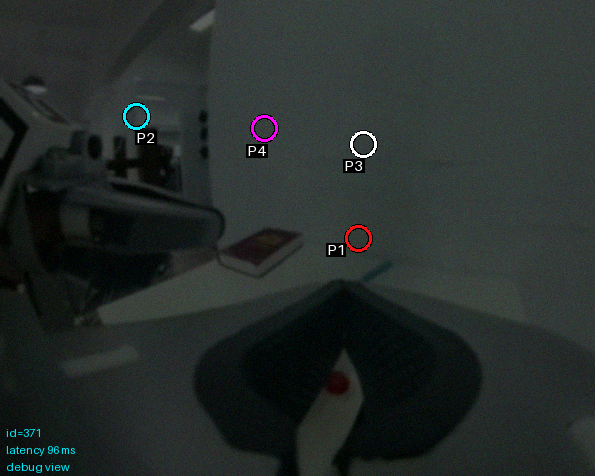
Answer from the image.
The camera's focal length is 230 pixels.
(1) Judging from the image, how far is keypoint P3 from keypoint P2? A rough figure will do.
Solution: 185 inches.
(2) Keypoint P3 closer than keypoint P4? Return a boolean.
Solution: True
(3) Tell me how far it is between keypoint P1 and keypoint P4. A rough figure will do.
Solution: 20 inches.
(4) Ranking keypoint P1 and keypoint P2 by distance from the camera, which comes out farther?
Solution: Keypoint P2.
